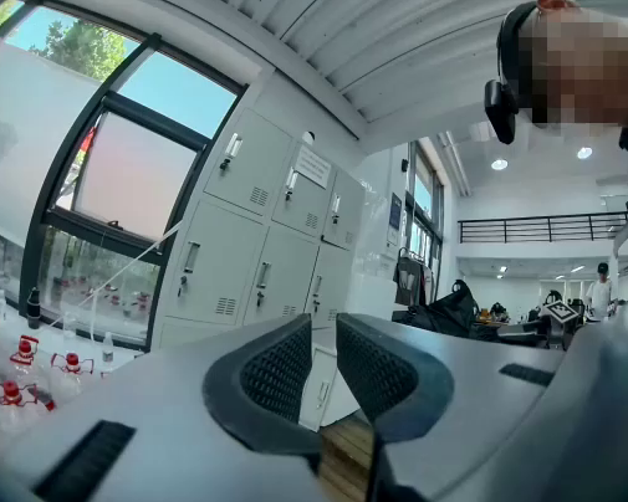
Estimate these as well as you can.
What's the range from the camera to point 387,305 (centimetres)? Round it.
148 centimetres
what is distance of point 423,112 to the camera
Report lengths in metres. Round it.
1.30 metres
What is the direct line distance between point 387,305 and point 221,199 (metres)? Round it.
1.41 metres
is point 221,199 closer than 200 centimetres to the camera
Yes
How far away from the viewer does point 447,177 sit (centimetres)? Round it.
455 centimetres
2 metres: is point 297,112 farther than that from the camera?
No
